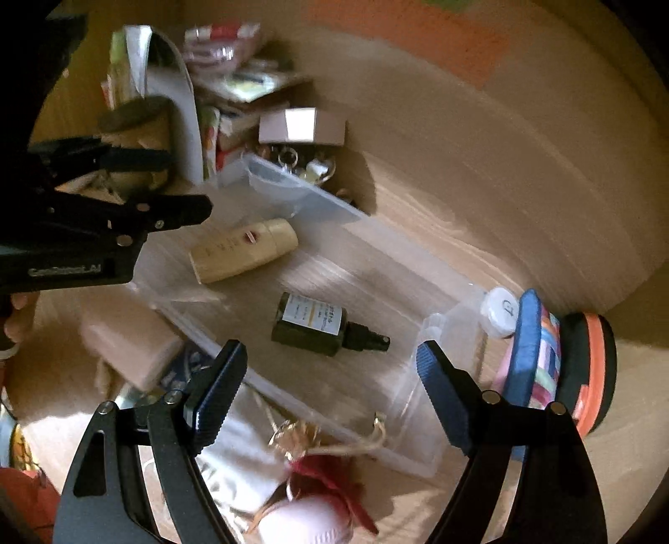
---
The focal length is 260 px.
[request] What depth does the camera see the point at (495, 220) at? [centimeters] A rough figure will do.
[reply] 24cm
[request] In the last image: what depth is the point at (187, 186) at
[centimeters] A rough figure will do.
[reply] 28cm
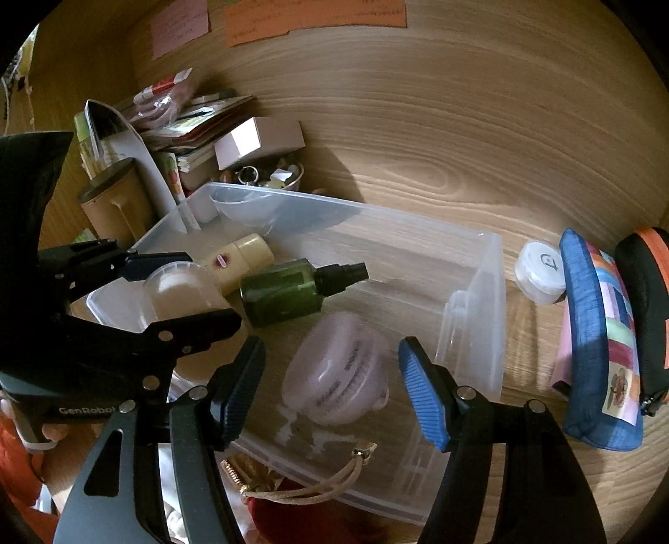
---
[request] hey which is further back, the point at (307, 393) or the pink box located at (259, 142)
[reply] the pink box located at (259, 142)
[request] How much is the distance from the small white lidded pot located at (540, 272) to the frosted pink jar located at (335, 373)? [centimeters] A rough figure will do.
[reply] 22cm
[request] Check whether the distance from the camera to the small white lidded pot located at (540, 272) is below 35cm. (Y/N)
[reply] Y
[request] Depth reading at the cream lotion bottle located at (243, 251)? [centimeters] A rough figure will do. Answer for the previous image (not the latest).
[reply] 21cm
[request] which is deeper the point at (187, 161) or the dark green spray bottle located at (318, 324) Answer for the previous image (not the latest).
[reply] the point at (187, 161)
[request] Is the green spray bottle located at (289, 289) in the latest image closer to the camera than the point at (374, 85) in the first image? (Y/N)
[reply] Y
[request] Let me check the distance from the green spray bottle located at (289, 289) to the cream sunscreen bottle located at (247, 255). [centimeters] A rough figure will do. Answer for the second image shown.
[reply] 6cm
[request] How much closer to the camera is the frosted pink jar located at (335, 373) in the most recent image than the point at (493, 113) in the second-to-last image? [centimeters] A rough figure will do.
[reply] 6cm
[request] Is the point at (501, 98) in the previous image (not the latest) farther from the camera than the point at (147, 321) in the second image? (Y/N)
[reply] Y
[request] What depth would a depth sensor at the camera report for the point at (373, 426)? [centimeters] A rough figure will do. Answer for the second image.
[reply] 14cm
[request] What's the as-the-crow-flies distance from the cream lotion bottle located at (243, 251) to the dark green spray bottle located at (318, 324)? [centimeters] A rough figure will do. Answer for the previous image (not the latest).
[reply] 9cm
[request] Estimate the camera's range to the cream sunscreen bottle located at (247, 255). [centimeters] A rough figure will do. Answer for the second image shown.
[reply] 21cm
